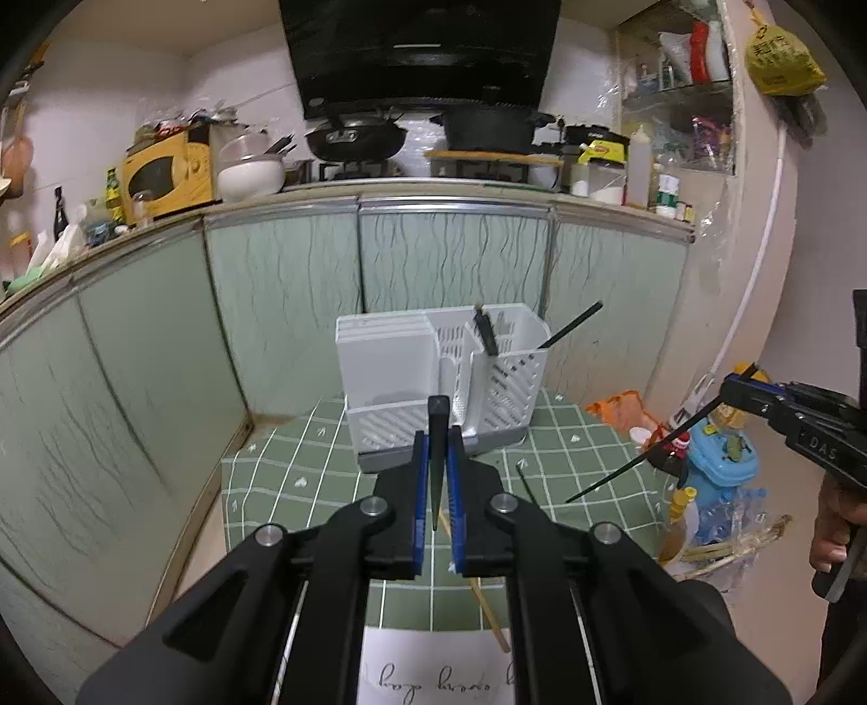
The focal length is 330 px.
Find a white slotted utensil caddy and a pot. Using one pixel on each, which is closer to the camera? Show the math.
White slotted utensil caddy: pixel (405, 356), depth ≈ 35.6 cm
Pot: pixel (474, 128), depth ≈ 78.0 cm
Compare the depths: 35.6 < 78.0
Closer: white slotted utensil caddy
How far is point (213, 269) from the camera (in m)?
0.754
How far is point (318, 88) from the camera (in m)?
0.858
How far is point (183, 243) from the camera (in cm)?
62.8
